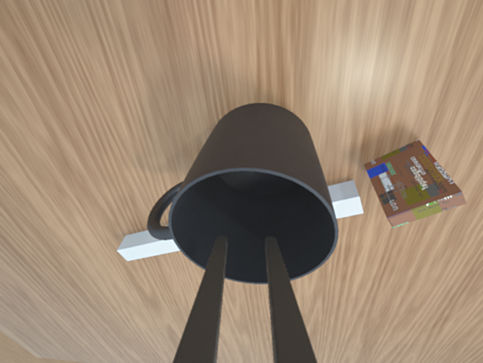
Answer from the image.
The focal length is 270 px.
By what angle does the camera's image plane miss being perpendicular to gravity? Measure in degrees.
38°.
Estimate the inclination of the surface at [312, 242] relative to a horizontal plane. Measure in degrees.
88°.
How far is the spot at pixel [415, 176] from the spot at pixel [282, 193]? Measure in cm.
10 cm.
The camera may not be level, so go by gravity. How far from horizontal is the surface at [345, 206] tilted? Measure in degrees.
0°.
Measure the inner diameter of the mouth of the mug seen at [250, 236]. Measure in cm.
10 cm.
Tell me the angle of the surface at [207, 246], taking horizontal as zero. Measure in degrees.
88°.
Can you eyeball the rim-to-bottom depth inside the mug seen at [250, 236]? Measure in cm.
9 cm.
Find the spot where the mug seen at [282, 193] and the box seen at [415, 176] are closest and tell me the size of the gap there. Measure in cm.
4 cm.
